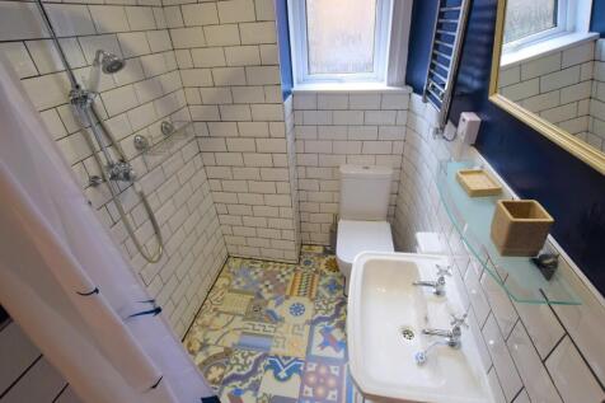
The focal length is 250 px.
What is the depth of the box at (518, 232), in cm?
61.1
